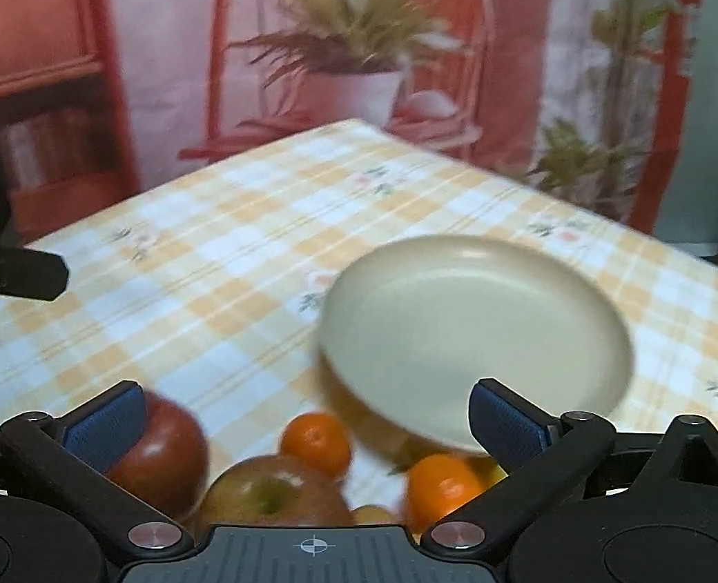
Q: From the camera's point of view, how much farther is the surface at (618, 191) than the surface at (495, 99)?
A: The surface at (618, 191) is farther from the camera than the surface at (495, 99) by 159mm.
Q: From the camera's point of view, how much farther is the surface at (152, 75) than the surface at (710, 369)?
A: The surface at (152, 75) is farther from the camera than the surface at (710, 369) by 299mm.
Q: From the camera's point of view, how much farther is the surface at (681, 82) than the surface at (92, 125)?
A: The surface at (681, 82) is farther from the camera than the surface at (92, 125) by 204mm.
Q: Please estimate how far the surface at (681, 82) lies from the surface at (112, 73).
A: The actual distance between the surface at (681, 82) and the surface at (112, 73) is close to 1002mm.
